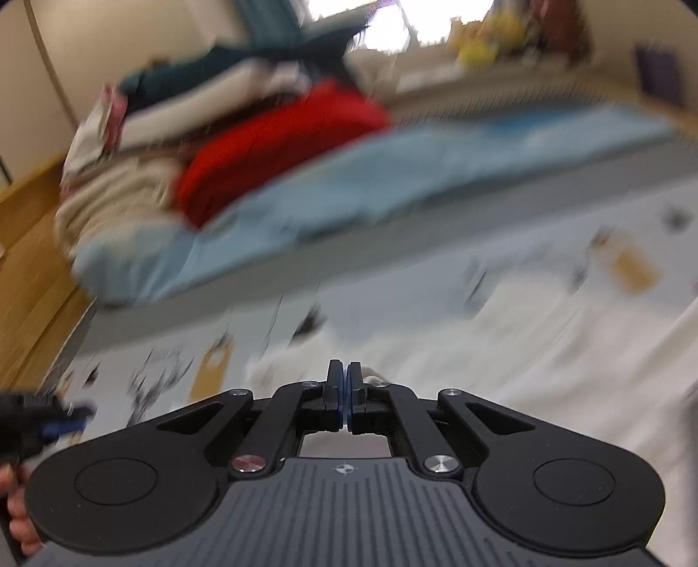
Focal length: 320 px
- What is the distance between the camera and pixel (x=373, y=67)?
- Around 1.003 metres.
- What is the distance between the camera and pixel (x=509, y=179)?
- Around 0.542 metres.
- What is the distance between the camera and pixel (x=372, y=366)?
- Around 0.367 metres.
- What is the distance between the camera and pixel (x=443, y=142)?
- Around 0.570 metres.
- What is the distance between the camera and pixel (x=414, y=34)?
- Around 1.477 metres.
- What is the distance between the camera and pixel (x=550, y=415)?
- Around 0.238 metres.
